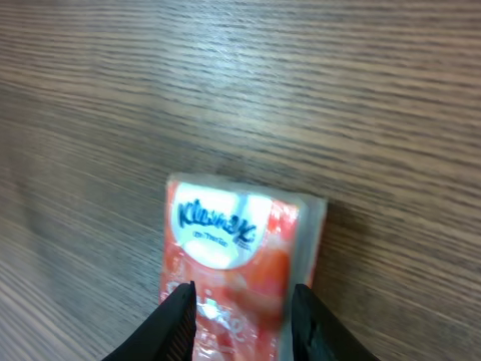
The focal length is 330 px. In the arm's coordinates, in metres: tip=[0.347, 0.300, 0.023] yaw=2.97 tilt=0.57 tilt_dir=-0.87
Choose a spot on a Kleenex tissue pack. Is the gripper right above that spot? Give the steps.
Kleenex tissue pack: at (238, 236)
Where the gripper would land: (249, 293)
Offset right in the image ≈ -0.003 m
Offset up in the image ≈ 0.017 m
Image right, in the arm's axes = (cos(yaw), sin(yaw)) = (cos(2.97), sin(2.97)) = (-0.985, 0.171)
Image up, in the arm's axes = (-sin(yaw), cos(yaw)) = (-0.171, -0.985)
Move = offset right × image right + offset up × image up = -0.003 × (-0.985, 0.171) + 0.017 × (-0.171, -0.985) = (0.000, -0.017) m
New position = tip + move = (0.347, 0.300) + (0.000, -0.017) = (0.347, 0.283) m
Length of the move = √(0.000² + (-0.017)²) = 0.017 m
Lined up (within 0.02 m)? 0.017 < 0.02, so yes
